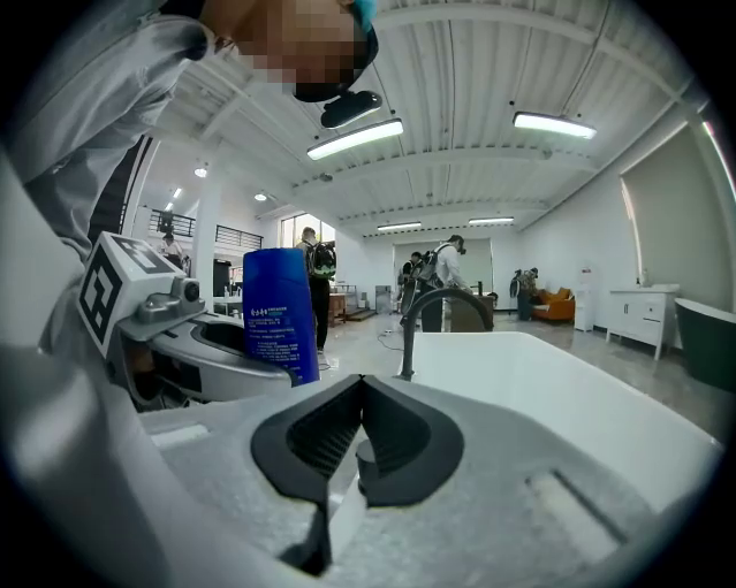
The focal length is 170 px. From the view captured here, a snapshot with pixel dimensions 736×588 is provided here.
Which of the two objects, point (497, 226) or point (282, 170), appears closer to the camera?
point (282, 170)

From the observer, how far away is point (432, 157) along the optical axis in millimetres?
2094

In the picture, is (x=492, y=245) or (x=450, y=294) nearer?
(x=450, y=294)

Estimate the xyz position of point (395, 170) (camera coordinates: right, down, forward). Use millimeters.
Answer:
(439, -1917, 2365)

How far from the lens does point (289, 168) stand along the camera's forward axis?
2.387 meters

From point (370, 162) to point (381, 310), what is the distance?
3743 millimetres

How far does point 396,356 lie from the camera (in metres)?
2.178

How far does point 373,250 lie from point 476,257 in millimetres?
3048

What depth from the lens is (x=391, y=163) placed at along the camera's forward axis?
2.313 m

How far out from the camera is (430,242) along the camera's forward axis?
4710mm

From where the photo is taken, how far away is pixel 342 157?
7.402ft

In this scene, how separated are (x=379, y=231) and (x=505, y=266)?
384.4cm

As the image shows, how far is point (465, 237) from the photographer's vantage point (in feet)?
15.075

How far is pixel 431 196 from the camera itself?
3471 mm

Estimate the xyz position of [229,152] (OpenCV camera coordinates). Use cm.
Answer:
(-189.6, -195.9, 159.0)

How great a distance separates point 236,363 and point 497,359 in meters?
1.238

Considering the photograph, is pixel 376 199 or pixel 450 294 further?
pixel 376 199

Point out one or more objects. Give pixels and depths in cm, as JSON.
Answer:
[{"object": "black arched faucet", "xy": [408, 343], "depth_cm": 43.3}]
